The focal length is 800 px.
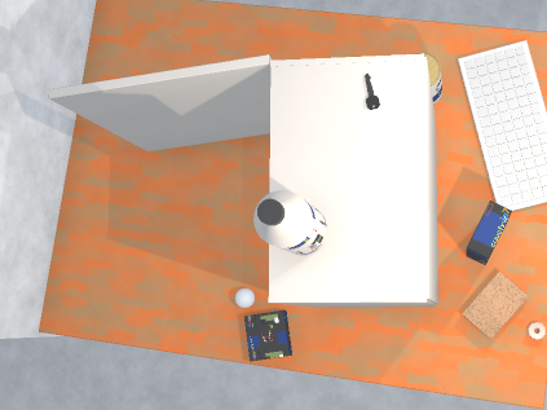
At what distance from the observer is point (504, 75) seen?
143.7cm

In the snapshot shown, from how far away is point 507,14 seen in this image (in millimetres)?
2377

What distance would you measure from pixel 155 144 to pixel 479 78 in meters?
0.616

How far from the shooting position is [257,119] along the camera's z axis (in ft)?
4.722

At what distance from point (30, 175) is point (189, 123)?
1.036 feet

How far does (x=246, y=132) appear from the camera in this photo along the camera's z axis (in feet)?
4.982

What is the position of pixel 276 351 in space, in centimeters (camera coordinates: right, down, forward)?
(0.4, 26.6, 145.3)

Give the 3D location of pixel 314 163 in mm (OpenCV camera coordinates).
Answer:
(58, -58, 1124)

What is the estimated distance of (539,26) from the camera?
92.48 inches

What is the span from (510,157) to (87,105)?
72.8 centimetres

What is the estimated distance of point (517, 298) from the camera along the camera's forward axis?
1360mm

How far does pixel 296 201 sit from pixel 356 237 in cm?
16.0

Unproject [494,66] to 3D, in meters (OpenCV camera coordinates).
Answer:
(0.405, -0.255, 1.444)

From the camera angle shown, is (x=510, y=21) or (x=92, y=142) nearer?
(x=92, y=142)

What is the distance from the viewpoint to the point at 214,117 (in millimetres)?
1400

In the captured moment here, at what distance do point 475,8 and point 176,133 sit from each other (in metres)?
1.298

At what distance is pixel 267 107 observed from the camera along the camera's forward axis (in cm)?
137.4

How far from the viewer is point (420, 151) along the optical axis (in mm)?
1091

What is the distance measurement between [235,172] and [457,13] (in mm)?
1191
